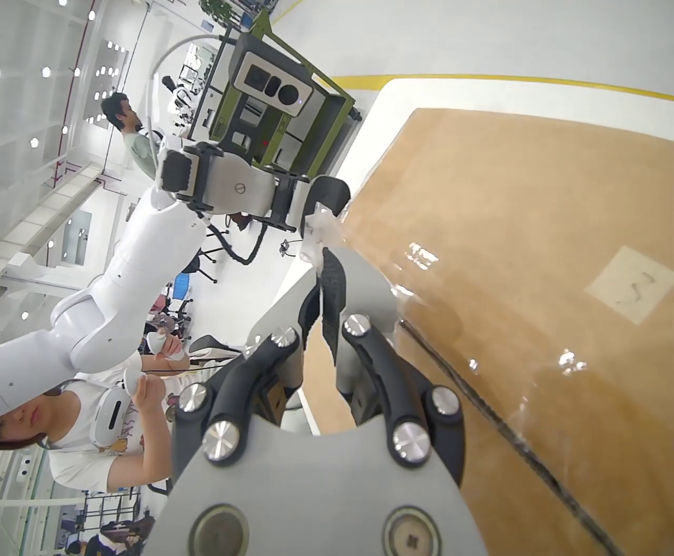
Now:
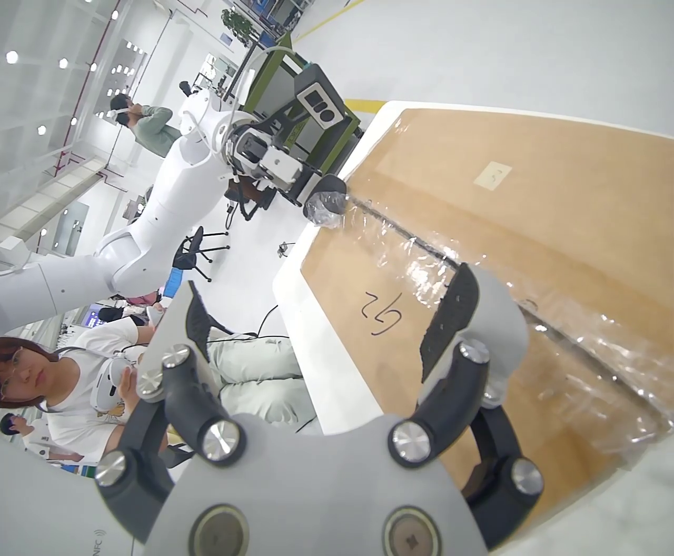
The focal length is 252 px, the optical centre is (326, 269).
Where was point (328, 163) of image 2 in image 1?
[322, 154]
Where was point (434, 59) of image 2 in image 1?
[434, 22]
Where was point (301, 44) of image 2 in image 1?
[283, 22]
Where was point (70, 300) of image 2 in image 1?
[18, 383]
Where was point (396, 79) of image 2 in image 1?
[392, 49]
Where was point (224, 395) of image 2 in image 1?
hidden
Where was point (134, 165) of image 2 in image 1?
[129, 167]
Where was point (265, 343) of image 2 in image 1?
hidden
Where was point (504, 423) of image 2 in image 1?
on the gripper
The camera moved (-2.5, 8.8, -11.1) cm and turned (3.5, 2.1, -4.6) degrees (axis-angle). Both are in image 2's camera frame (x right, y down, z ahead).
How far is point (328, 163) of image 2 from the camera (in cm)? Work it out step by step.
Same point in image 1: (322, 154)
Lens distortion: small
Corrected for the turn = (322, 154) rotated by (-3.5, -2.1, 4.6) degrees = (321, 172)
Shift in y = 172 − 163 = 9 px, too small to triangulate
Estimated depth ≈ 178.0 cm
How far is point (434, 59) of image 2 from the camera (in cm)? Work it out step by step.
Same point in image 1: (434, 22)
Lens distortion: too large to triangulate
Estimated depth ≈ 147.0 cm
